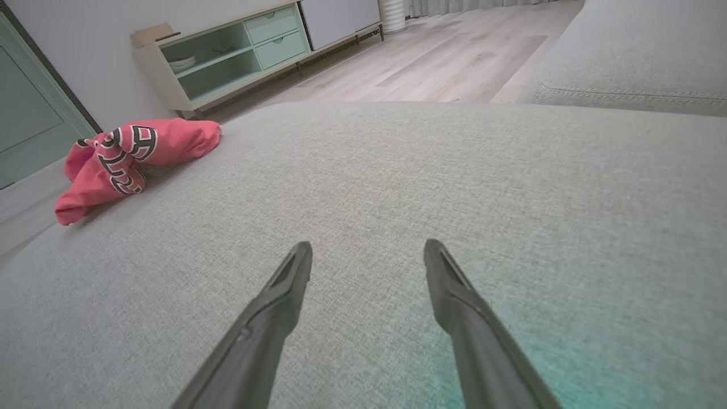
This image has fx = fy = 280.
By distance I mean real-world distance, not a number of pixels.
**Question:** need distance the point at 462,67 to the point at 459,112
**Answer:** Approximately 1572 millimeters

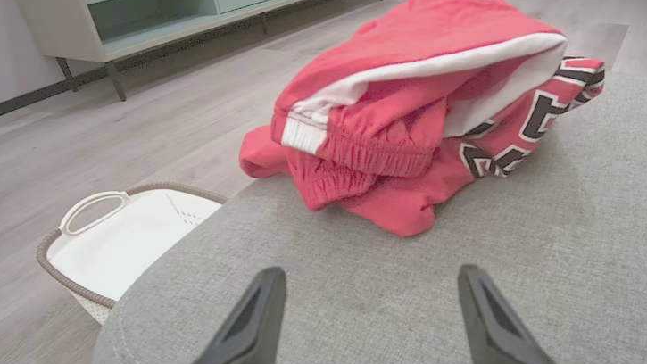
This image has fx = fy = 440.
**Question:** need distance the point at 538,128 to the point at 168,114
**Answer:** Approximately 1457 millimeters

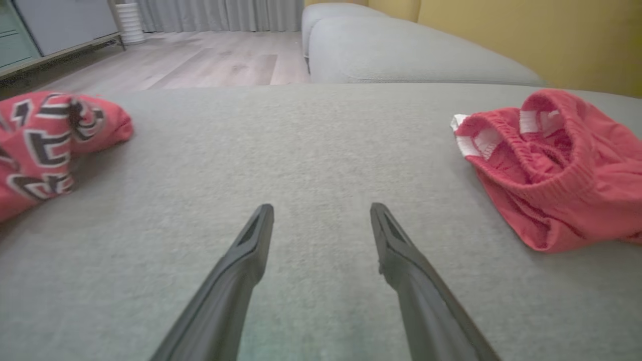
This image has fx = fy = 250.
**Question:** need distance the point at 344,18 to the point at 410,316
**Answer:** Approximately 1387 millimeters

